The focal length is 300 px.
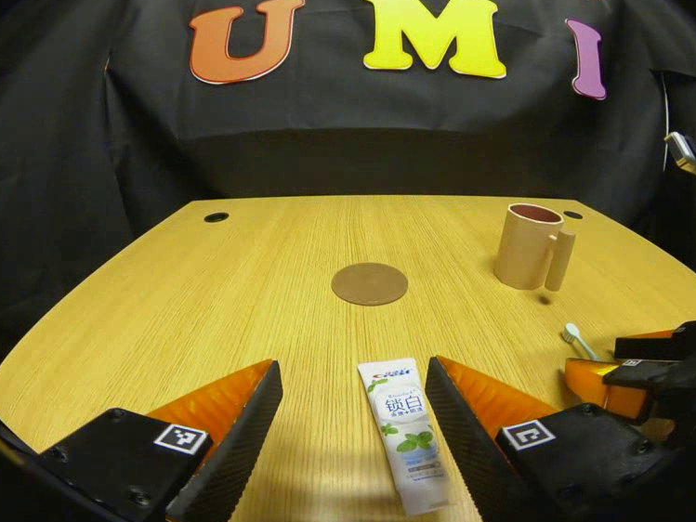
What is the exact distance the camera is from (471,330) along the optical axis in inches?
10.23

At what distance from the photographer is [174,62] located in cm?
44.5

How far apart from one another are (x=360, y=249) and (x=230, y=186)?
40.6 centimetres

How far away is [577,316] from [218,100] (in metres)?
0.771

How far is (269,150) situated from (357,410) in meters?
0.596

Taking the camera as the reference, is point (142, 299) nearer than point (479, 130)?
Yes

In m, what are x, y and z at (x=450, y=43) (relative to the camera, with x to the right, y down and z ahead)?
(0.224, -0.539, 0.454)

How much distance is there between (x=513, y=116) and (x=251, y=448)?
765 millimetres

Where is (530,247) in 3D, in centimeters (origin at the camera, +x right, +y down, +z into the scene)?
(20.0, -1.4, 28.3)

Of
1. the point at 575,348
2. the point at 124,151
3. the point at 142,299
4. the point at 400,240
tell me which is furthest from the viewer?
the point at 124,151

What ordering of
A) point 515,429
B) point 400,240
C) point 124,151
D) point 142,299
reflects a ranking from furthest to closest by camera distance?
point 124,151 > point 400,240 > point 142,299 > point 515,429

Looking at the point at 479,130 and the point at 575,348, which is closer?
the point at 575,348

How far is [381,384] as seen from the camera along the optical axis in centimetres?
20.2

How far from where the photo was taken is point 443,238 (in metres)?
0.448

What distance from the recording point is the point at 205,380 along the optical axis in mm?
207

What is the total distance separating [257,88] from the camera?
1.704ft

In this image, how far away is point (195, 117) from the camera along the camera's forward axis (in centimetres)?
53.7

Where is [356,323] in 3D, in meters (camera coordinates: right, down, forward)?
(0.008, 0.068, 0.279)

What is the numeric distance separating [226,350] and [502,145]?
697mm

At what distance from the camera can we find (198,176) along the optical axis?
0.619m

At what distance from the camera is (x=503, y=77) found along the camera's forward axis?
485 mm

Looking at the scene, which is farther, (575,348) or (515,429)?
(575,348)

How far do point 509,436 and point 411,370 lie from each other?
0.151 metres
